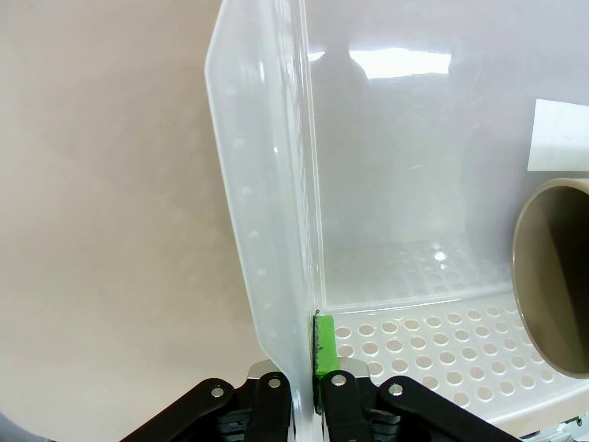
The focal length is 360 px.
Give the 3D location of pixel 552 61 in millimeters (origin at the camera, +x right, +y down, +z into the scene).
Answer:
(123, -77, 129)

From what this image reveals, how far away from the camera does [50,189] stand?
0.16m

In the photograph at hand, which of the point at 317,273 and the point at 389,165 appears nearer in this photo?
the point at 389,165

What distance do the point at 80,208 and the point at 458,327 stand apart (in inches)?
8.33

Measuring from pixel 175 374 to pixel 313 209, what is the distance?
0.495 feet

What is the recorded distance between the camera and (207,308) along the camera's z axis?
193 mm

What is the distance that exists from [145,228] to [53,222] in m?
0.06

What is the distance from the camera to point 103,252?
7.01 inches

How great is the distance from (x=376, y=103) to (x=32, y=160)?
17.2 cm

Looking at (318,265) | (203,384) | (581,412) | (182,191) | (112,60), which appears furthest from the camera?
(581,412)

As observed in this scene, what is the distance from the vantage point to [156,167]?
0.510 ft

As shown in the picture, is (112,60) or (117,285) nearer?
(112,60)

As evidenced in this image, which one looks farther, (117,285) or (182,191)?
(117,285)

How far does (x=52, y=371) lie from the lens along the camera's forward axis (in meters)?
0.23

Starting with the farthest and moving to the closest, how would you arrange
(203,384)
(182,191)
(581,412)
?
(581,412)
(182,191)
(203,384)

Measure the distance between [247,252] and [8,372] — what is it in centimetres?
33.6

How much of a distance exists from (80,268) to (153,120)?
0.337ft

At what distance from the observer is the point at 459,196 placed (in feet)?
0.54

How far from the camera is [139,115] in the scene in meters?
0.14

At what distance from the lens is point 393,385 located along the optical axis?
0.09 m

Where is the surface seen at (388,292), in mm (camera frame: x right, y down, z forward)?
(51, 39, 191)

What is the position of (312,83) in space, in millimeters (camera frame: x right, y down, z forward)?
(7, -56, 139)

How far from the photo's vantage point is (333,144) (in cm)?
15.4
